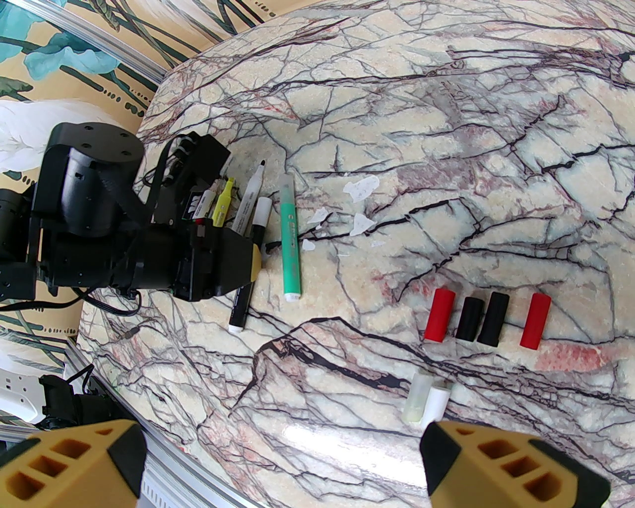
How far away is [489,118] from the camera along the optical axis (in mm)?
237

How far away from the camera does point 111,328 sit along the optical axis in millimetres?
515

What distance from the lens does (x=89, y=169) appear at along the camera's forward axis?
0.536 feet

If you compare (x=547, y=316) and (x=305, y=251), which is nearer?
(x=547, y=316)

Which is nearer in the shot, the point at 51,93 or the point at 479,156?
the point at 479,156

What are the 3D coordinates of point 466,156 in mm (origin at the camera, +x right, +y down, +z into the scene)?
(154, -87, 245)

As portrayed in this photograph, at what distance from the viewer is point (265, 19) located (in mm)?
532

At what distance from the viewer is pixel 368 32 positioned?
348mm

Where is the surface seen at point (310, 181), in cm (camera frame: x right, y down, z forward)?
(2.5, -7.8, 33.8)

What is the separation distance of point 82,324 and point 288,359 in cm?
54.4

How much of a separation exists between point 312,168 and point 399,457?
285 millimetres

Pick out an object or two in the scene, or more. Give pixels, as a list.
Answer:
- clear cap (415, 397)

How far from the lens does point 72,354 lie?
0.615 metres

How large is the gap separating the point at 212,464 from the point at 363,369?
0.696 feet

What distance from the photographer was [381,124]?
0.305 m

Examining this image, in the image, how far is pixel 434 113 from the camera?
0.271 metres

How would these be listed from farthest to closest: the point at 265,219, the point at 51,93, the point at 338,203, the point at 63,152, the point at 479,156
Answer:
1. the point at 51,93
2. the point at 265,219
3. the point at 338,203
4. the point at 479,156
5. the point at 63,152

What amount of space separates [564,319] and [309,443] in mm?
234
